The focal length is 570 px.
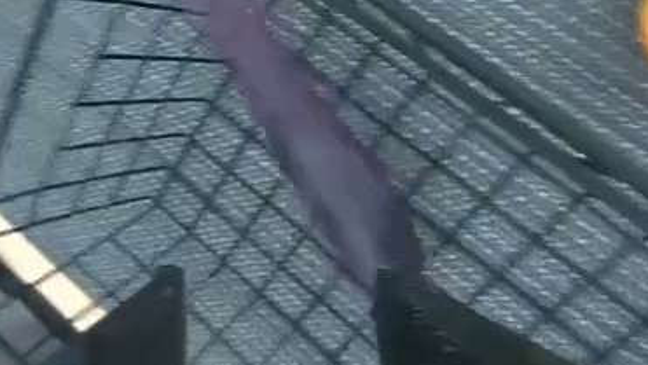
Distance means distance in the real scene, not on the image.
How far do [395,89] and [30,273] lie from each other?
30.3 cm

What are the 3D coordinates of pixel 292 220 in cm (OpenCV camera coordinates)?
(-1.8, 2.1, 31.6)

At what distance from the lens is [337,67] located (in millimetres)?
286

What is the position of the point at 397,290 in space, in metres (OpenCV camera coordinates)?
(0.012, 0.018, 0.098)

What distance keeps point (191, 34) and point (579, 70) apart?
0.189 m

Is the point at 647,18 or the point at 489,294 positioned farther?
the point at 489,294

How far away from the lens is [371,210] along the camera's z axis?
0.288 metres

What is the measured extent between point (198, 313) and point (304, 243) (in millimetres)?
92

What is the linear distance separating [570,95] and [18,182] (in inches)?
13.69

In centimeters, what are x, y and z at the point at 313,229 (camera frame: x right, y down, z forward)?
(-0.7, 2.6, 31.3)

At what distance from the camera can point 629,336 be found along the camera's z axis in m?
0.277

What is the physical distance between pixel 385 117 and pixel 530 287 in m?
0.106

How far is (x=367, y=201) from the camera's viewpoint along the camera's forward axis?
28.7 centimetres

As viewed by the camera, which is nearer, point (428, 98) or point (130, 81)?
point (428, 98)

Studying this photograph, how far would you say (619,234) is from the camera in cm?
26.7

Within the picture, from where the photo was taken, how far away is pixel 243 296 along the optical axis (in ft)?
1.109

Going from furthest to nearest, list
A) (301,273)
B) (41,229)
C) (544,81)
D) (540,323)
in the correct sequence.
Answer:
(41,229)
(301,273)
(540,323)
(544,81)

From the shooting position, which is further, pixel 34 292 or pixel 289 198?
pixel 34 292

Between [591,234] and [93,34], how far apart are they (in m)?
0.287

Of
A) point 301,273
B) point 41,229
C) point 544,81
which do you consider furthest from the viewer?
point 41,229

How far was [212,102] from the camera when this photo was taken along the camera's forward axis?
314 mm

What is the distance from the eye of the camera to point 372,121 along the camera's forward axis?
11.34 inches

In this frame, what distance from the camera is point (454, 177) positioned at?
283 millimetres
